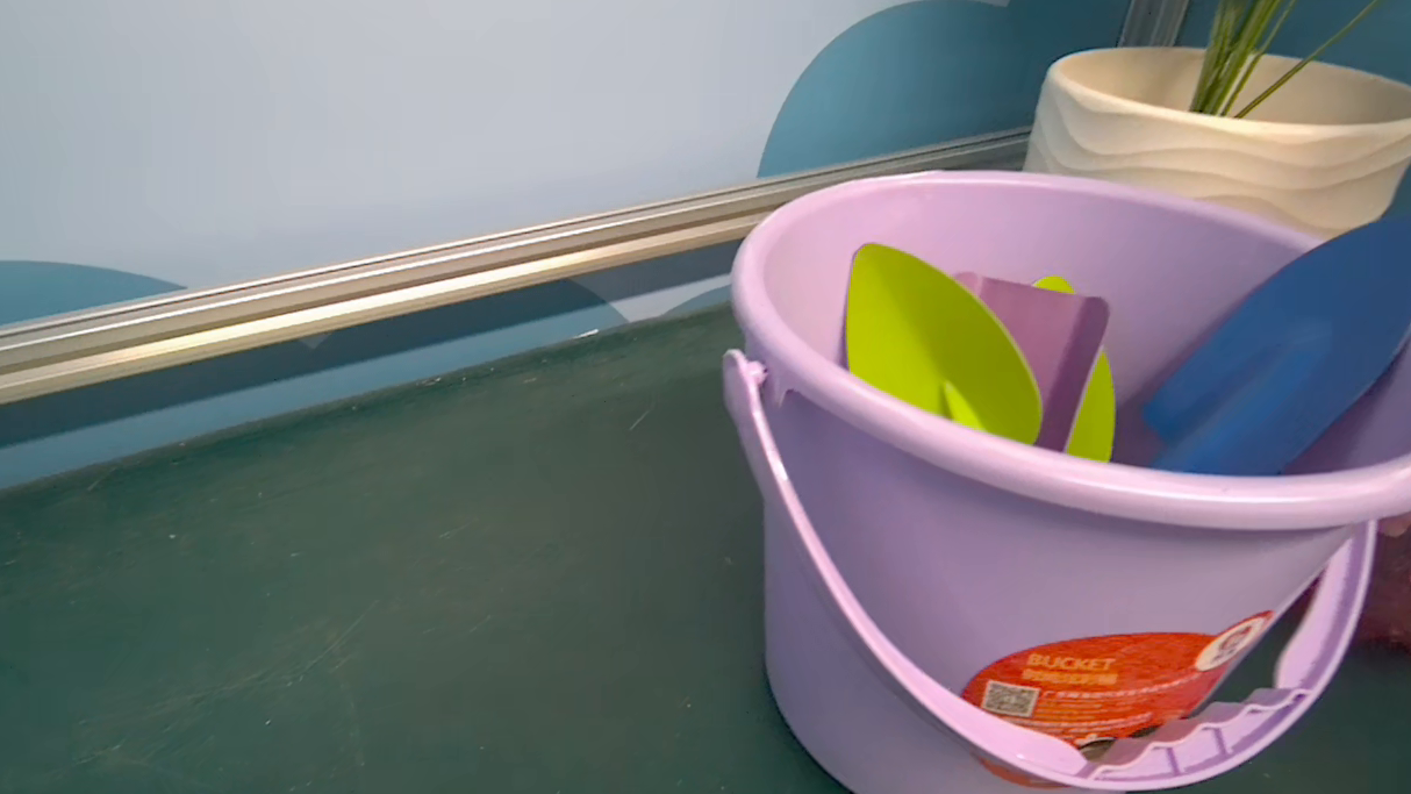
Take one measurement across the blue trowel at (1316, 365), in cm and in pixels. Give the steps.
Real span ≈ 4.9 cm
Edge pixels: (1248, 295), (1354, 405)
Span in the image = √((1354 − 1248)² + (405 − 295)²) = 153 px
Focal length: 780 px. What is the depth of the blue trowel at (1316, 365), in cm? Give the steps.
Depth = focal length × real span ÷ span in the image = 780 × 4.9 ÷ 153 = 25.0 cm
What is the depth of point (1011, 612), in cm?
19.6
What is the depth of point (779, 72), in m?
0.564
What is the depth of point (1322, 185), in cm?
39.8
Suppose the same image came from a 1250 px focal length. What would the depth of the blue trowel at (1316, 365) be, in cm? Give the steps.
Depth = focal length × real span ÷ span in the image = 1250 × 4.9 ÷ 153 = 40.0 cm
